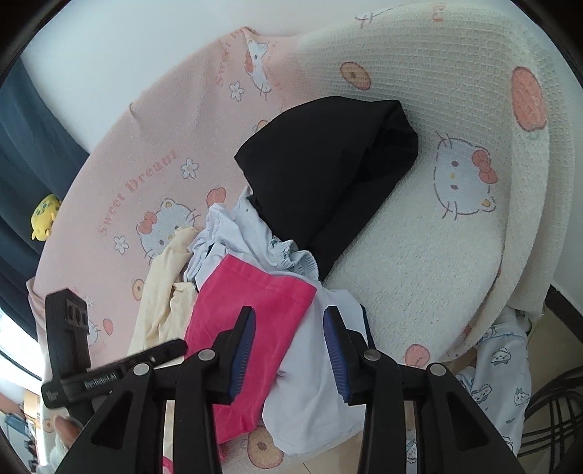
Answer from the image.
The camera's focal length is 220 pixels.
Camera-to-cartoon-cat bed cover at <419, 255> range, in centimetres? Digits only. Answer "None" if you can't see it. 21.5
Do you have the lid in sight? Nope
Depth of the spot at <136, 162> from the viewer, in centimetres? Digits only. 46.5
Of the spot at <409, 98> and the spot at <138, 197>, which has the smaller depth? spot at <409, 98>
